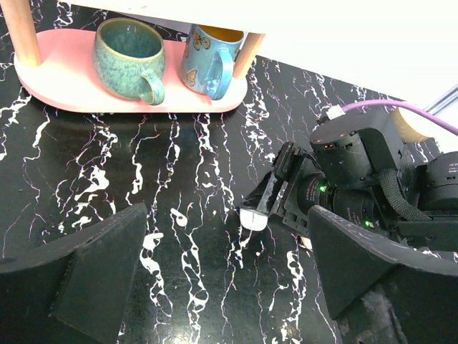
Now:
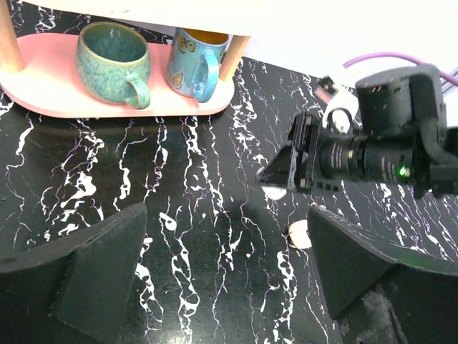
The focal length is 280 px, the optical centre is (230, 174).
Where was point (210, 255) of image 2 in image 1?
[220, 252]
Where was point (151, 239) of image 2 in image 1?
[162, 234]
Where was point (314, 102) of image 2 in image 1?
[327, 102]
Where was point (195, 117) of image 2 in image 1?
[208, 114]
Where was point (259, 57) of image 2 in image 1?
[272, 56]
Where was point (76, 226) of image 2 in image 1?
[89, 219]
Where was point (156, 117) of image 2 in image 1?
[169, 114]
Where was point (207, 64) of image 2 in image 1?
[222, 61]
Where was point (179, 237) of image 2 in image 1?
[189, 233]
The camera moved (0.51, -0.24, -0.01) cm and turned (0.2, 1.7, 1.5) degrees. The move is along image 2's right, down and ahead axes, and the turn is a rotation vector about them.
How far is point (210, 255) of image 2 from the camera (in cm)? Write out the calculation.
In image 1: (220, 252)
Lens distortion: small
Corrected for the turn = (220, 252) rotated by (-0.2, -1.7, -1.5) degrees = (214, 254)
Parallax in x = 214 - 210 = 4 px, too small to triangulate
Depth by eye ~ 40.1 cm
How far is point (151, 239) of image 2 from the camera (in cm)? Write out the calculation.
In image 1: (162, 234)
Lens distortion: small
Corrected for the turn = (162, 234) rotated by (-0.2, -1.7, -1.5) degrees = (155, 237)
Parallax in x = 155 - 151 = 4 px, too small to triangulate
Depth by eye ~ 38.2 cm
